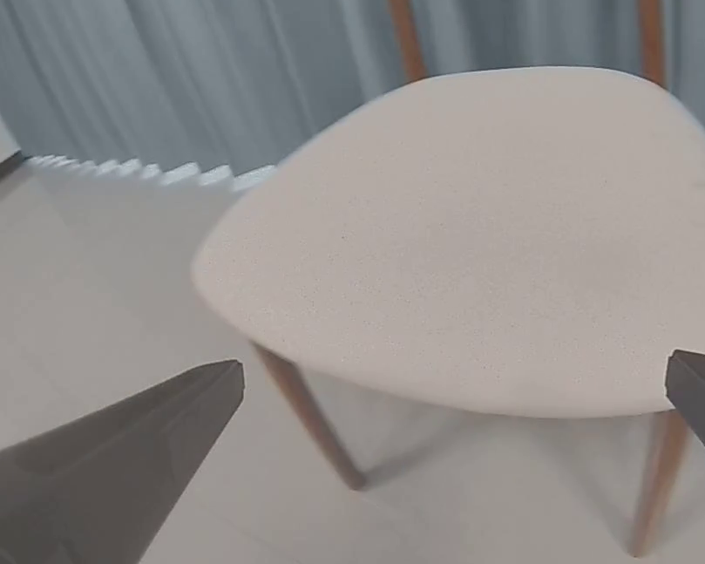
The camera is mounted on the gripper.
I'd like to know which is nearer the camera: the spot at pixel (77, 288) or the spot at pixel (281, 435). Answer in a sentence. -> Of the spot at pixel (77, 288) and the spot at pixel (281, 435), the one in front from the camera's view is the spot at pixel (281, 435).
Between the spot at pixel (77, 288) and the spot at pixel (50, 358), how far is it? Answer in a sentence. -> The spot at pixel (50, 358) and the spot at pixel (77, 288) are 244 mm apart.
Relative to the camera, is the spot at pixel (661, 265) nearer than the spot at pixel (52, 232)? (yes/no) -> Yes.
